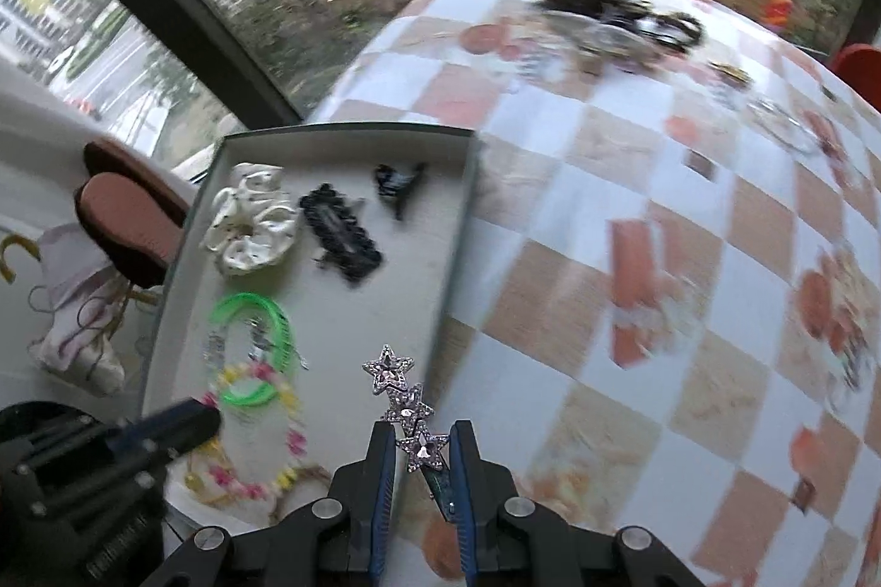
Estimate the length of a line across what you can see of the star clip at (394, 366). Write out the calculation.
Real size ≈ 1.5 cm
Edges: (373, 376), (412, 359)
Size in the image = sqrt((412 - 373)^2 + (376 - 359)^2) = 43 px
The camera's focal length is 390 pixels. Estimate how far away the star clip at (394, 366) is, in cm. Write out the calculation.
Distance from the camera = focal length * real size / size in the image = 390 * 1.5 / 43 = 13.6 cm
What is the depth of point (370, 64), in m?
0.293
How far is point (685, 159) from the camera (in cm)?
21.4
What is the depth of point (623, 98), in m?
0.234
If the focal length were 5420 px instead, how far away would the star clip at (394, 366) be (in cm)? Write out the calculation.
Distance from the camera = focal length * real size / size in the image = 5420 * 1.5 / 43 = 189.1 cm
